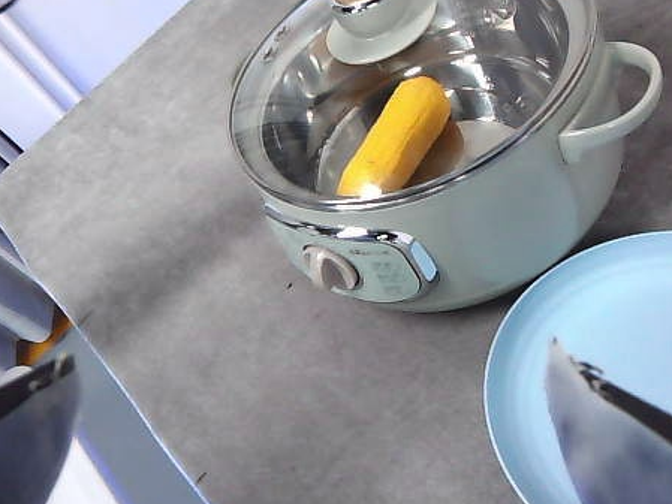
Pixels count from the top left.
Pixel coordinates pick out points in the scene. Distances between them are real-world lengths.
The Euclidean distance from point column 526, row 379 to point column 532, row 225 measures 9.4 cm.
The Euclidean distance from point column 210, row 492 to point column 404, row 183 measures 25.0 cm.
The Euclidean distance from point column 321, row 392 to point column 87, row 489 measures 19.8 cm.
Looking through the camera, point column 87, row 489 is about 50.8 cm away.
